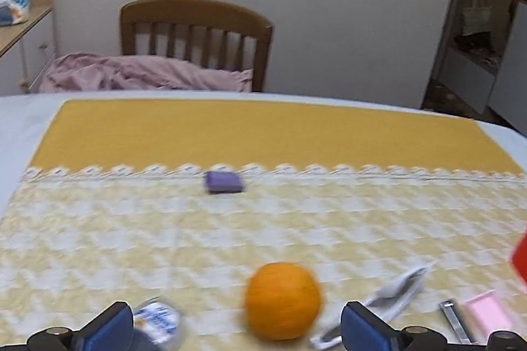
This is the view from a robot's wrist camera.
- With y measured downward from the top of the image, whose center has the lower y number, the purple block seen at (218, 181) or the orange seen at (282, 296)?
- the purple block
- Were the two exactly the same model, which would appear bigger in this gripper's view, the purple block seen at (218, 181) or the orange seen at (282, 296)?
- the orange
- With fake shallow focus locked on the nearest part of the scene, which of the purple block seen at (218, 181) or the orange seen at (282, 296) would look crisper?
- the orange
